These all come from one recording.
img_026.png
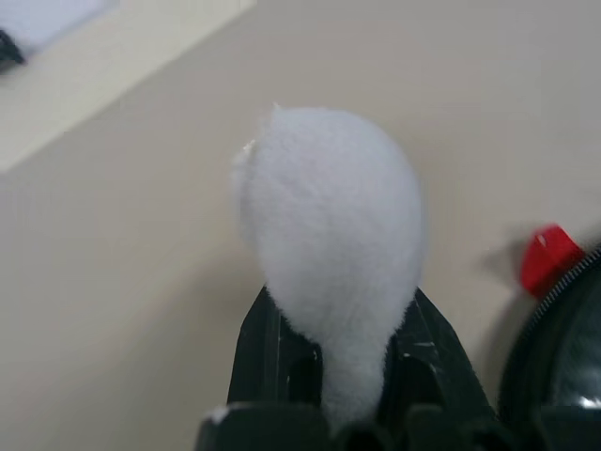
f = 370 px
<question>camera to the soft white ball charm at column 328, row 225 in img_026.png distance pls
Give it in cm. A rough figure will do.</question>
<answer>~6 centimetres</answer>
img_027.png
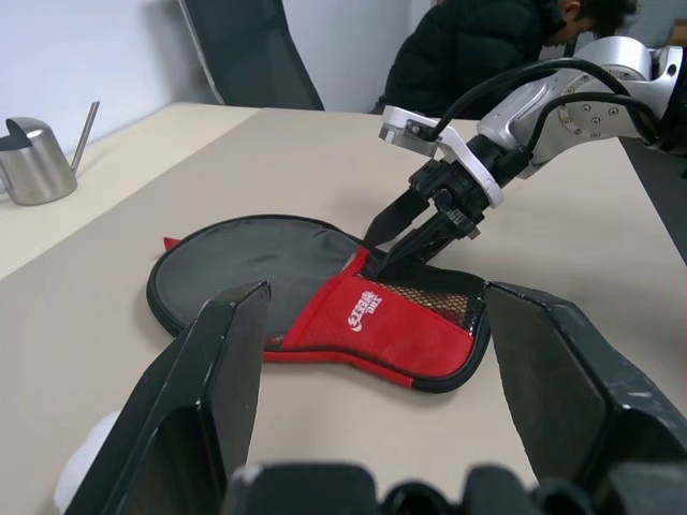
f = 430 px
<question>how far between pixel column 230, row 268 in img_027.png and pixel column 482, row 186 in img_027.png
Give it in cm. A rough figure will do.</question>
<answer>~22 centimetres</answer>
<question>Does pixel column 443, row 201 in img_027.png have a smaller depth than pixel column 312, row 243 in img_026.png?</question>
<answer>No</answer>
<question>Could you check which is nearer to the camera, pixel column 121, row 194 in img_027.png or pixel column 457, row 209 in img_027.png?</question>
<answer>Pixel column 457, row 209 in img_027.png</answer>
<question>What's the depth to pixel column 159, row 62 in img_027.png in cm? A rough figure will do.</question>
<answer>~80 centimetres</answer>
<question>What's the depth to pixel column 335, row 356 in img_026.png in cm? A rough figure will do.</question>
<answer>~6 centimetres</answer>
